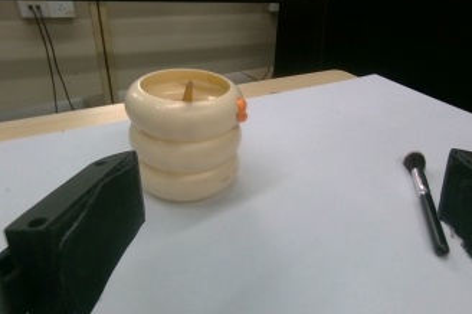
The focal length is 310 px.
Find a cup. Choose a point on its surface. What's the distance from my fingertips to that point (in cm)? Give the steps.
Where the fingertips would meet: pixel (285, 161), depth ~ 11.4 cm
Cup: pixel (184, 136), depth ~ 24.8 cm
Ahead = object depth - fingertip depth = 24.8 - 11.4 = 13.4 cm
Right of the fingertips ~ -6.8 cm
Down from the fingertips ~ -1.2 cm
Total distance = sqrt(ahead**2 + right**2 + down**2) = sqrt(13.4**2 + (-6.8)**2 + (-1.2)**2) = 15.1 cm
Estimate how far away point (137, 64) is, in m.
1.48
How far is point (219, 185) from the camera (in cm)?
29.0
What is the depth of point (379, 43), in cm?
126.4
